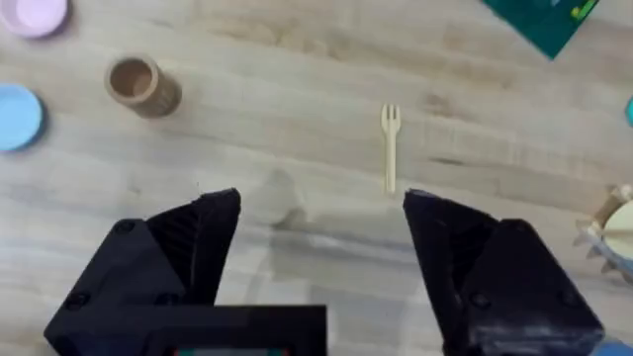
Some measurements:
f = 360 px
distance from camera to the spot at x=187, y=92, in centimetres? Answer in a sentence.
The spot at x=187, y=92 appears at a camera distance of 45.1 cm.
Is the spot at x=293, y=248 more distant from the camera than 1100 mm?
nope
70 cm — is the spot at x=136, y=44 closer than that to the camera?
yep
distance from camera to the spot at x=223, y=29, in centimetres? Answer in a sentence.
The distance between the lens and the spot at x=223, y=29 is 46.3 cm.
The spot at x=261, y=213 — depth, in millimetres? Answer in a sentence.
Measured from the camera, the spot at x=261, y=213 is 440 mm away.
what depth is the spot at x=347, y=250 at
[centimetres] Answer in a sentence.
Relative to the camera, the spot at x=347, y=250 sits at a depth of 44.3 cm.
